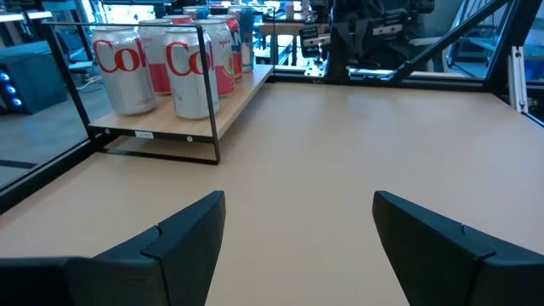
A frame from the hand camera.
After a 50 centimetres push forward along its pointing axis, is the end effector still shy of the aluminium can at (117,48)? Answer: No
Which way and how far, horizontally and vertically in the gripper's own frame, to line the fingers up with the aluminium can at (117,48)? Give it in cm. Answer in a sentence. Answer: To center the aluminium can at (117,48) on the tool axis, the gripper moves 22.2 centimetres to the left and 6.7 centimetres up.
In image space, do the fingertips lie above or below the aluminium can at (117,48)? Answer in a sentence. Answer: In the image, the fingertips are below the aluminium can at (117,48).
